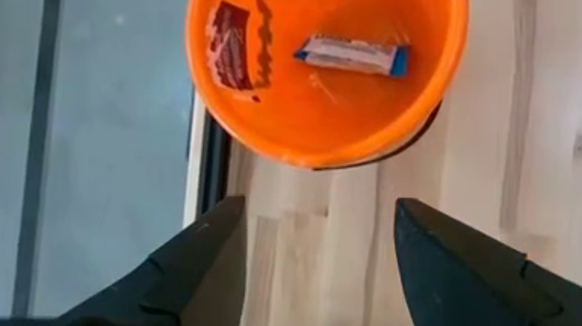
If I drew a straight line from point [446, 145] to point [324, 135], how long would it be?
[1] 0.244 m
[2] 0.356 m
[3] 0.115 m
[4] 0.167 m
3
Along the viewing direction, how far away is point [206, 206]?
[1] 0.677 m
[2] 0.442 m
2
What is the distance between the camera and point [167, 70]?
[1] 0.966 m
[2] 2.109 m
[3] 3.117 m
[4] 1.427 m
4
